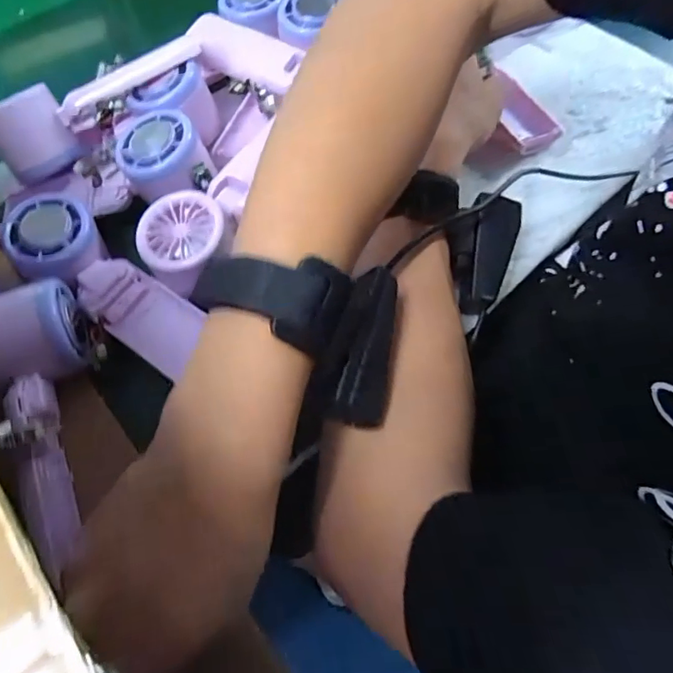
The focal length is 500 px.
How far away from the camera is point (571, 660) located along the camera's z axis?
19.6cm

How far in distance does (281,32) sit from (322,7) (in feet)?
0.122

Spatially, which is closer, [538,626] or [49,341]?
[538,626]

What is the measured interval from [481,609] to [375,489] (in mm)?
57

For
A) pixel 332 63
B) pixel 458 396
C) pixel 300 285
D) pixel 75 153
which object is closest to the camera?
pixel 300 285

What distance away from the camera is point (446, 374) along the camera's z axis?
25.4 centimetres

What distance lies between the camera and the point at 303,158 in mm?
192

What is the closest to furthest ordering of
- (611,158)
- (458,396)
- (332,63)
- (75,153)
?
(332,63), (458,396), (75,153), (611,158)

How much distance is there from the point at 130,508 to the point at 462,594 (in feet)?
0.446

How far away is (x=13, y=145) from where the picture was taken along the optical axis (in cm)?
30.9

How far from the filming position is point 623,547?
0.224 m

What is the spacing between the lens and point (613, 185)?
1.217ft

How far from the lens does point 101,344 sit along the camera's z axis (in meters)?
0.276

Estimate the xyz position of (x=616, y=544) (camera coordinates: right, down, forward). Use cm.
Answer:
(10.6, 8.0, 22.6)

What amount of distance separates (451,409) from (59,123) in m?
0.322

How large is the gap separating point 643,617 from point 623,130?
33.8 cm

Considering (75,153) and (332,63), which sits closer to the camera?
(332,63)

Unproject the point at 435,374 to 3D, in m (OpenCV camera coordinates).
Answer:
(0.045, 0.016, 0.253)

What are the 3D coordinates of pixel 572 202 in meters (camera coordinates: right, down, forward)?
(0.157, -0.094, 0.366)

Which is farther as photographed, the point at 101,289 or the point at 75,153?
the point at 75,153

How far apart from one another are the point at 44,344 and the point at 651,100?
480 millimetres

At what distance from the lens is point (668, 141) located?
0.881ft

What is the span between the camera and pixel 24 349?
10.23 inches
